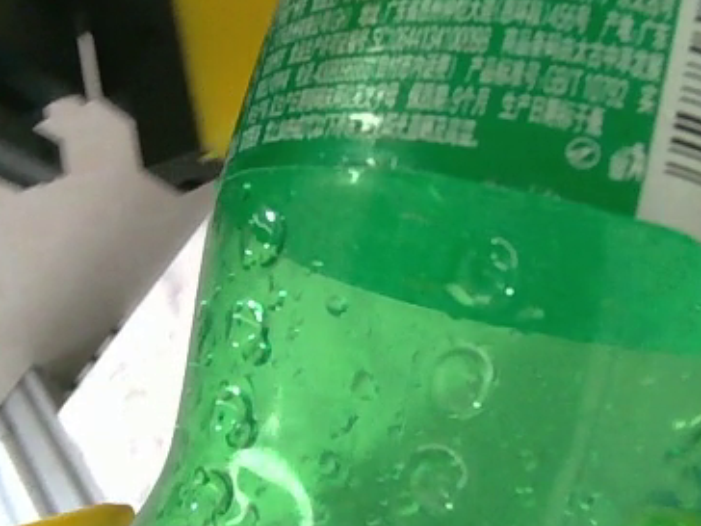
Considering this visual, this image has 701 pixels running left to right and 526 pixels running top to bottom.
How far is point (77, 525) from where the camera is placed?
0.278 ft

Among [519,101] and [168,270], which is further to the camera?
[168,270]

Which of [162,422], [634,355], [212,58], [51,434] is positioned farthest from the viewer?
[51,434]

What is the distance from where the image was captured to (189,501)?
7.1 cm

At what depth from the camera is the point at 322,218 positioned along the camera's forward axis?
69mm

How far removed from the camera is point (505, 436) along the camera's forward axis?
0.063 m

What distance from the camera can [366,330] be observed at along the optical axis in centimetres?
6.7

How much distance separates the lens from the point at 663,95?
0.064 metres

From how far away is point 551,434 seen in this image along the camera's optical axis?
0.063m

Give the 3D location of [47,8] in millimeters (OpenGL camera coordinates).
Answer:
(-65, 55, -164)

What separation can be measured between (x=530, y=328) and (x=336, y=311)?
17 millimetres

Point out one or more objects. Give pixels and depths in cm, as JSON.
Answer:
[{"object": "green bottle", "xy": [526, 270], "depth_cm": 6.3}]

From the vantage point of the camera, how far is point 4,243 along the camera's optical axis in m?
0.616

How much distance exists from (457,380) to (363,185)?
0.062ft

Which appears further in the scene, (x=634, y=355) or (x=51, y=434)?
(x=51, y=434)

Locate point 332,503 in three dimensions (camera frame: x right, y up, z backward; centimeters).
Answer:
(-0.2, -2.1, -6.6)

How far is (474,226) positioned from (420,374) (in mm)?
13
